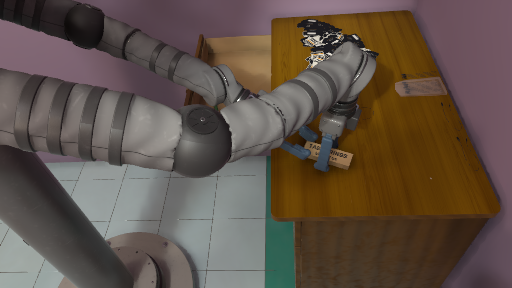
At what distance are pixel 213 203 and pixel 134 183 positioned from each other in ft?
1.373

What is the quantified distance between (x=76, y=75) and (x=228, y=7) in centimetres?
70.3

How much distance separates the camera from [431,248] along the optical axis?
0.923 metres

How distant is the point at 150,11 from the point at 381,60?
2.598ft

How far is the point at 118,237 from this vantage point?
161.4 centimetres

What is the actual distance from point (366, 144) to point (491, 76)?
302 mm

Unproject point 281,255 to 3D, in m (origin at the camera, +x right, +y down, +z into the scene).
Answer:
(0.103, 0.450, 1.548)

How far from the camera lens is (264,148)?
0.541m

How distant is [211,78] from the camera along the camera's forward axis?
0.832m

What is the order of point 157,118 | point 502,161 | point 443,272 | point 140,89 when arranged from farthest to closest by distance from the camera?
point 140,89 > point 443,272 > point 502,161 > point 157,118

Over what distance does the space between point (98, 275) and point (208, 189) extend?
0.702 meters

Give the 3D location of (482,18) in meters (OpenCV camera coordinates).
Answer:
(0.512, -0.284, 0.868)

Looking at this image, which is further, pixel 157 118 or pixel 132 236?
pixel 132 236

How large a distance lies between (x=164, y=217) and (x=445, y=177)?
1227mm

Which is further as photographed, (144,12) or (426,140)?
(144,12)

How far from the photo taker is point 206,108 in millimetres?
493

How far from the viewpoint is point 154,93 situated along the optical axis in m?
1.614

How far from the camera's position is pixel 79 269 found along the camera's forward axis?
1.102 m

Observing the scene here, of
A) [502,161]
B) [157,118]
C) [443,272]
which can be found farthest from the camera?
[443,272]

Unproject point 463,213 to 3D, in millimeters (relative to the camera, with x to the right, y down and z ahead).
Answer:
(422, 141, 780)

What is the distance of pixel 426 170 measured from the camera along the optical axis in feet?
2.814

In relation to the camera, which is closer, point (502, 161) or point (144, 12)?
point (502, 161)

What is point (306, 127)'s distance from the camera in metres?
0.911
